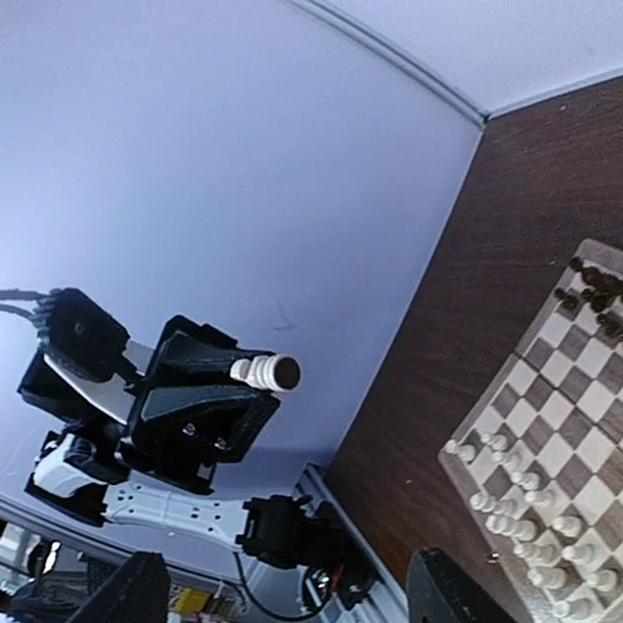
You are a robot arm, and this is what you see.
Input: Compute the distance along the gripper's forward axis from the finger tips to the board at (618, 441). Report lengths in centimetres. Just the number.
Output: 17
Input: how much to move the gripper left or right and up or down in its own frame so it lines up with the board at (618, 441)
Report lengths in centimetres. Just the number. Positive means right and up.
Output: [26, -11]
